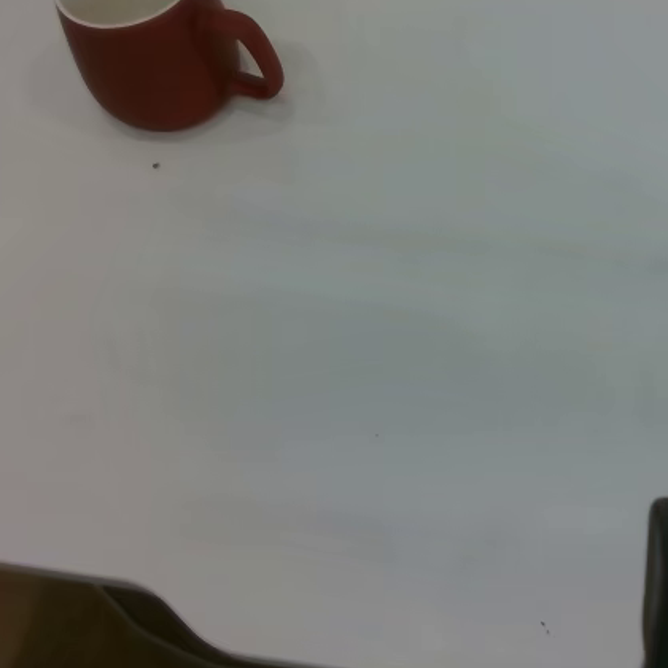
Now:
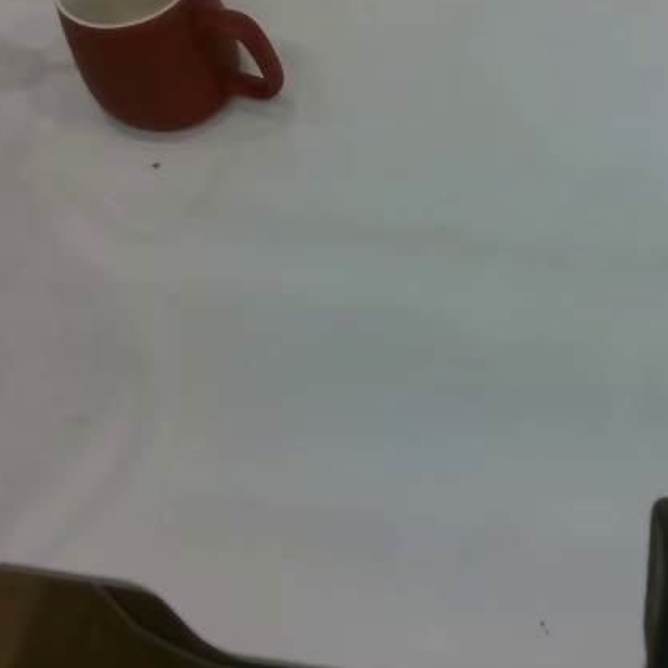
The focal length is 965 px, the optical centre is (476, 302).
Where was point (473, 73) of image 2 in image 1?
[472, 74]
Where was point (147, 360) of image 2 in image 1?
[146, 360]
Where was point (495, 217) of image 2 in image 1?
[494, 217]
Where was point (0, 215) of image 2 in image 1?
[0, 214]
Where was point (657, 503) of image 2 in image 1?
[655, 503]
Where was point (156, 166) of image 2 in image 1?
[155, 166]
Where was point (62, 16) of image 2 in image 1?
[62, 15]
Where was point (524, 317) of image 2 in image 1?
[523, 317]
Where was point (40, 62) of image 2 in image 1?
[39, 62]
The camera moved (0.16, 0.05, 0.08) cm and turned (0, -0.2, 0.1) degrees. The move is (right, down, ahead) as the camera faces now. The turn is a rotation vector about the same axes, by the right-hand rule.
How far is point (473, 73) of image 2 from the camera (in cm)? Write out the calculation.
In image 1: (472, 74)
Lens distortion: small
Without the rotation = (472, 74) rotated by (0, 0.2, -0.1) degrees = (475, 74)
Disparity in x = 475 − 473 = 2 px, too small to triangulate
Estimated depth ≈ 62.2 cm
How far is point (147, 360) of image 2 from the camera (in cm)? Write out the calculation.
In image 1: (146, 360)
Lens distortion: small
Without the rotation = (146, 360) rotated by (0, 0.2, -0.1) degrees = (150, 361)
Disparity in x = 150 − 147 = 3 px, too small to triangulate
Estimated depth ≈ 52.9 cm
